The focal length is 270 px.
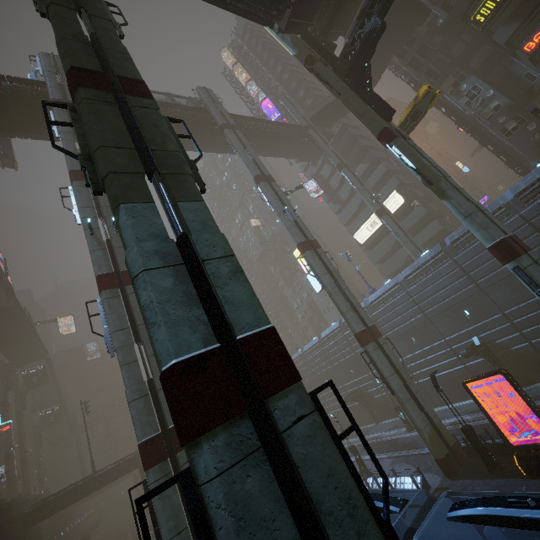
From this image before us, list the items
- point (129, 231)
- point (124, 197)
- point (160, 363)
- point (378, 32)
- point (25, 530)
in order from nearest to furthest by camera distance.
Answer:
point (160, 363), point (129, 231), point (124, 197), point (378, 32), point (25, 530)

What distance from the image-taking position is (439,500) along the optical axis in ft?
24.6

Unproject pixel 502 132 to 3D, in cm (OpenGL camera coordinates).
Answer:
(2569, 1516, -2984)

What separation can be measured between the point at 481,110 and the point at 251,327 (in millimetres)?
40442

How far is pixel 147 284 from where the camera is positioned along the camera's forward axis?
4.74m

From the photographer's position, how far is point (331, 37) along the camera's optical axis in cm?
2586

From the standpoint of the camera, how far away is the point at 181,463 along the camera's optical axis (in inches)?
466

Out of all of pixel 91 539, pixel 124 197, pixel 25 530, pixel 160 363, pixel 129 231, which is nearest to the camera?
pixel 160 363

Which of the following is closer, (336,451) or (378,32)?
(336,451)

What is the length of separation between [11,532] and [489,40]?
7320cm

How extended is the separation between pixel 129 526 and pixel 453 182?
3900 inches

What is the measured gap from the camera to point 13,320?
1694 inches

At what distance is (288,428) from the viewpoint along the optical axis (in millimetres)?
4270

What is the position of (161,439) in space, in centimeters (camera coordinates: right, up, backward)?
(-483, -753, -1202)

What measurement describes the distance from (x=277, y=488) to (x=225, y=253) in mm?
4136

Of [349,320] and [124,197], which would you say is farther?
[349,320]

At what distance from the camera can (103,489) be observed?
194ft

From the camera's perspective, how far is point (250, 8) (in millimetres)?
17094

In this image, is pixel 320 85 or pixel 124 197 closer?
pixel 124 197

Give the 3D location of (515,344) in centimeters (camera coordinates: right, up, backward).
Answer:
(2118, -643, -2325)

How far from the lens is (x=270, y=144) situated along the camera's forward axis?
4231 cm

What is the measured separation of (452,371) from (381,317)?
8838 millimetres

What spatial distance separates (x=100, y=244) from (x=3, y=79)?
20943 mm
